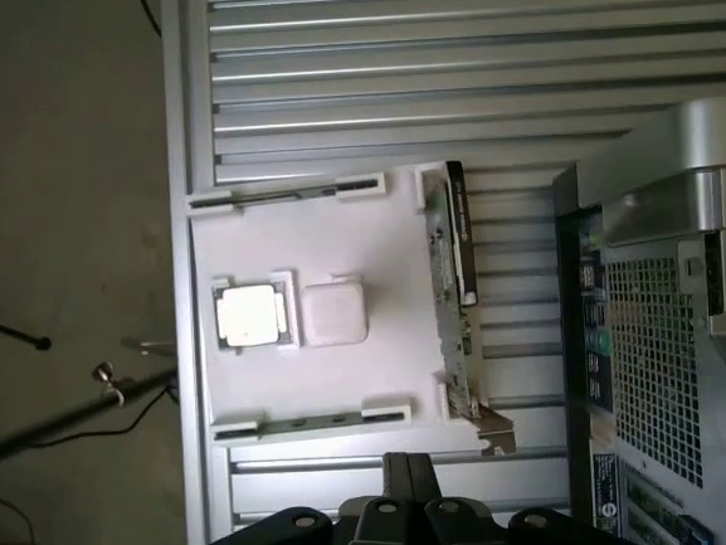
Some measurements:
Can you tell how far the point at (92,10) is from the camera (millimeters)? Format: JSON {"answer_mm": 1329}
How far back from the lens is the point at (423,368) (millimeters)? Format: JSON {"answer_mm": 369}
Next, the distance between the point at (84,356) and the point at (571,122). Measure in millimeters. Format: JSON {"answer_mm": 1312}
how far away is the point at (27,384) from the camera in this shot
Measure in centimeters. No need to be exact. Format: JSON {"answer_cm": 129}
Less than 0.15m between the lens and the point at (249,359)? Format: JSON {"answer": false}
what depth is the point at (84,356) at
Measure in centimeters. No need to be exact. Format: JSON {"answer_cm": 129}
